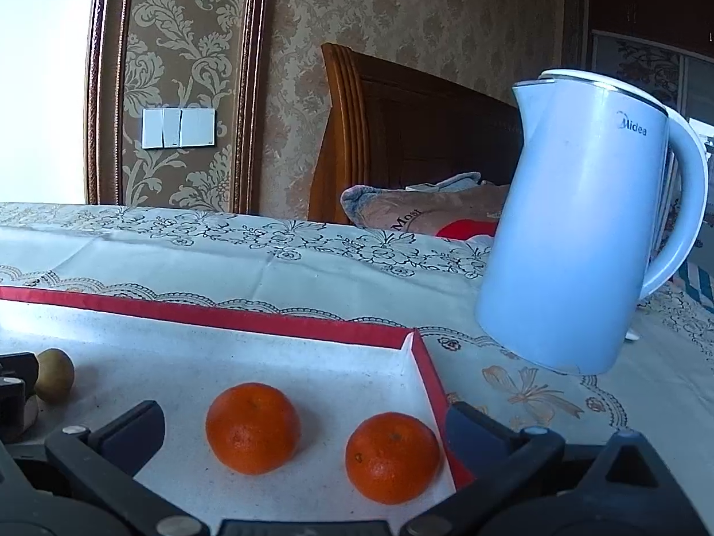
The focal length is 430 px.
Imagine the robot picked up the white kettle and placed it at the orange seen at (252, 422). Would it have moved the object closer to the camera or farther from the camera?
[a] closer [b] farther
a

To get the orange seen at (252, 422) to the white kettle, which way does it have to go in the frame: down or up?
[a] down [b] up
b

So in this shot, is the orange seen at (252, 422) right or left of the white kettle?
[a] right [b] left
b

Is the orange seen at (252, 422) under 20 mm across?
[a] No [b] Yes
a

